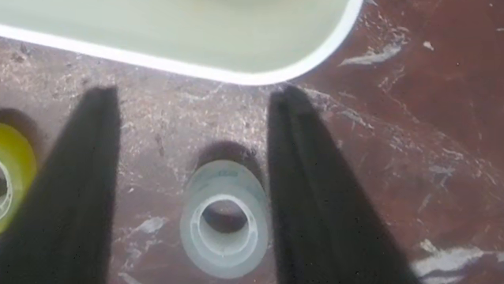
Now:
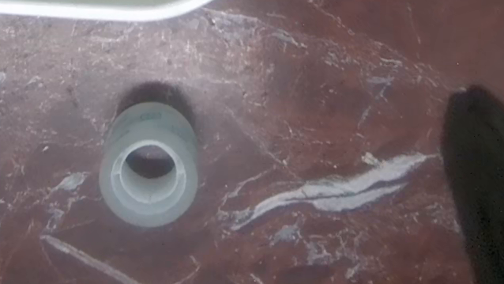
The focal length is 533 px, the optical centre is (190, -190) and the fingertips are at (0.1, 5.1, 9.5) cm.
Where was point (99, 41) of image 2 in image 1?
[188, 97]
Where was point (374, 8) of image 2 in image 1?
[438, 100]
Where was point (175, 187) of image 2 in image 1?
[247, 244]
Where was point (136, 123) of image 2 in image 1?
[215, 178]
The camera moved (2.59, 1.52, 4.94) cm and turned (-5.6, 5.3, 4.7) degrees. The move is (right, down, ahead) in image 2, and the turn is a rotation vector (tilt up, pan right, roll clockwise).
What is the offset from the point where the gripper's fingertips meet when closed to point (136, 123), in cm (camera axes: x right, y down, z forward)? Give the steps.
Match in image 1: (215, 178)
Lens distortion: small
Without the rotation = (215, 178) rotated by (5.6, -5.3, -4.7) degrees = (192, 104)
Disparity in x = 192 - 136 = 56 px
Pixels from centre = 192 - 190 = 2 px
Depth = (focal length * move right - pixels from centre * move ahead) / disparity = (533 * 2.59 - 2 * 4.94) / 56 = (1380.47 - 9.88) / 56 = 1370.59 / 56 = 24.5 cm
Right of the camera ≈ -2.5 cm
Down from the camera ≈ 13.4 cm
Offset = (right, down, depth) - fingertips = (-2.5, 13.4, 24.5) - (0.1, 5.1, 9.5) = (-2.6, 8.3, 15.0) cm
Between the fingers? no
